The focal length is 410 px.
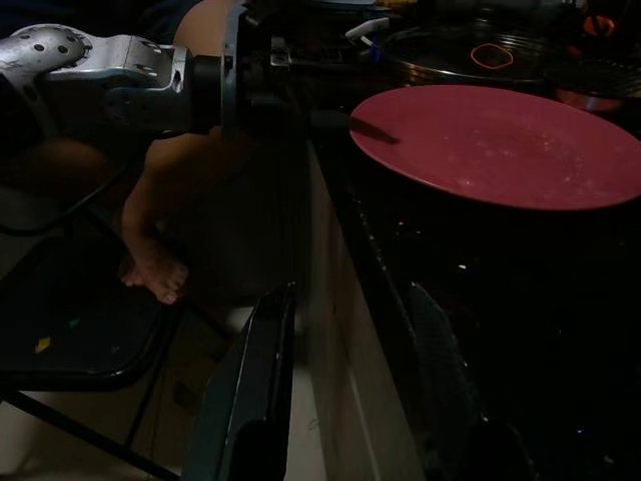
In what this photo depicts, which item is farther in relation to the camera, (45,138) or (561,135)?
(561,135)

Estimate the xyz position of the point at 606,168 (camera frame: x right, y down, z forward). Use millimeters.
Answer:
(198, -45, 280)

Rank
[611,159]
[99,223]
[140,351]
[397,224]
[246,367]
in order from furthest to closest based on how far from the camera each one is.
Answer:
1. [99,223]
2. [140,351]
3. [611,159]
4. [397,224]
5. [246,367]

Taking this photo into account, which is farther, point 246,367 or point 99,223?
point 99,223

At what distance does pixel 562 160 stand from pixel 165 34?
1.862ft

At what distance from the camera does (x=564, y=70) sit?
40.4 centimetres

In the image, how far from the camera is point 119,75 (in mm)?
249

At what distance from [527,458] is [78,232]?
3.382 feet

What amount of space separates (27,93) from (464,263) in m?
0.27

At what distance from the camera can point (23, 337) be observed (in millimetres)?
690

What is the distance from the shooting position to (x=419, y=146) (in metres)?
0.32

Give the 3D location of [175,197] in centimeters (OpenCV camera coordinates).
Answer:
(-24.4, -6.1, 68.4)

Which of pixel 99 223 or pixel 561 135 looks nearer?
pixel 561 135

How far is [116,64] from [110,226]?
74.4 cm

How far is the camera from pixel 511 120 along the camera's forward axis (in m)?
0.36

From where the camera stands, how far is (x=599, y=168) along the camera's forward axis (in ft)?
0.93

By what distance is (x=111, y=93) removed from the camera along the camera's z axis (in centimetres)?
25.7

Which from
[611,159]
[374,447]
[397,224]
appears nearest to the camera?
[397,224]

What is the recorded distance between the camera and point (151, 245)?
2.538 ft

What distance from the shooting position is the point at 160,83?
0.855ft

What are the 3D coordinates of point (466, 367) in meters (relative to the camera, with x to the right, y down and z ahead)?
(0.027, 0.024, 0.074)

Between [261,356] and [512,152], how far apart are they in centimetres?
29.9

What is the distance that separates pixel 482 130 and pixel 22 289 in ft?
2.83
